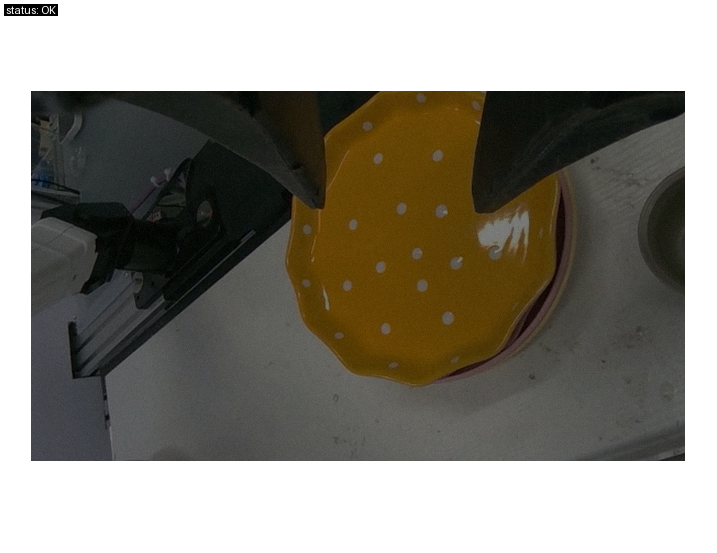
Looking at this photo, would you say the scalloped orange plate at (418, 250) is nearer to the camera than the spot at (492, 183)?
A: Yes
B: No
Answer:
B
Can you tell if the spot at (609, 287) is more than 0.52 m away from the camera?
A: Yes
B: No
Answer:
B
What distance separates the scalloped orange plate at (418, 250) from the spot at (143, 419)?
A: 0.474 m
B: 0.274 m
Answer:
A
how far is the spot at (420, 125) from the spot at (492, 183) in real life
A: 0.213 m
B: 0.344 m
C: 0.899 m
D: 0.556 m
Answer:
A
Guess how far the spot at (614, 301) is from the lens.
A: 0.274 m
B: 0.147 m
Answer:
A
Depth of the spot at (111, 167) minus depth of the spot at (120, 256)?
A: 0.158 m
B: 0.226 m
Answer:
B
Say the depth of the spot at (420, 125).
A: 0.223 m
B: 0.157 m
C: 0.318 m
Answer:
C
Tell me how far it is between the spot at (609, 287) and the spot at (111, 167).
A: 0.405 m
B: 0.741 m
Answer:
B
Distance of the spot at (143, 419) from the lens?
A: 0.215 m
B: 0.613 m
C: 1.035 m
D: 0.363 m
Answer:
B
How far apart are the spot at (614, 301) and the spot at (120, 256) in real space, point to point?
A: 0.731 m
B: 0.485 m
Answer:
B
